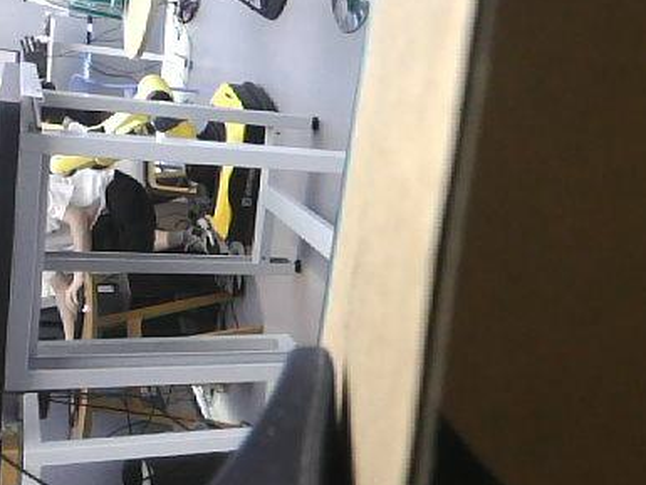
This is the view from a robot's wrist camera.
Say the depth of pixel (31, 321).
210 cm.
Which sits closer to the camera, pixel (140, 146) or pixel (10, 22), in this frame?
Pixel (140, 146).
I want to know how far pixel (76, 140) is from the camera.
201 cm.
